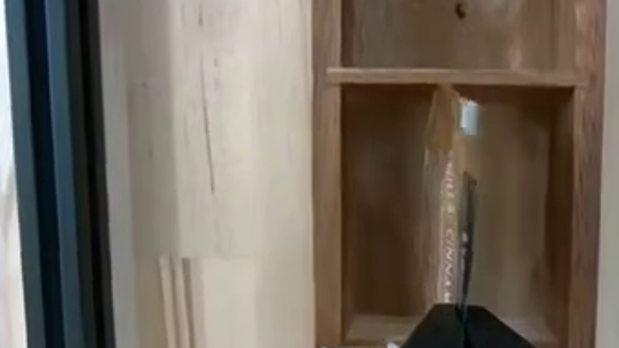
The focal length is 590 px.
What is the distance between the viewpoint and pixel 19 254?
21.5cm

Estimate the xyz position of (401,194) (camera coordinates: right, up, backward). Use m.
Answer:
(0.030, -0.007, -0.192)

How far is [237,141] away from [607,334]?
0.149 m

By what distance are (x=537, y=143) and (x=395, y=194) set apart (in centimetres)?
5.0

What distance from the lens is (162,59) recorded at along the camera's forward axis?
222 millimetres

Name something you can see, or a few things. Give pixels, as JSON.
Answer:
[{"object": "single sachet", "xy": [456, 230]}]

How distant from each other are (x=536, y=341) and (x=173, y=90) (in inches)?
5.86

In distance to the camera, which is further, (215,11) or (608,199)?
(215,11)

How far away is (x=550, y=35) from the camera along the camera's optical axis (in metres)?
0.189

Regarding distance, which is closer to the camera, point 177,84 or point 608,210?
point 608,210

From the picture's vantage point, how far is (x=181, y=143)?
221mm

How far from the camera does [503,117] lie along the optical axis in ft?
0.622

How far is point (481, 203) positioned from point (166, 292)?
117 mm

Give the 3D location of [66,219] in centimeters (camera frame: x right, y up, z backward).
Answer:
(-8.0, -1.6, -21.4)

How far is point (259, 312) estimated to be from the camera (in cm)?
21.5

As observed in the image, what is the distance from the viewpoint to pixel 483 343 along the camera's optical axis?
0.082 meters

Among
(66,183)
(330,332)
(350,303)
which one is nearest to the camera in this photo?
(330,332)

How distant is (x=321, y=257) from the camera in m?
0.163
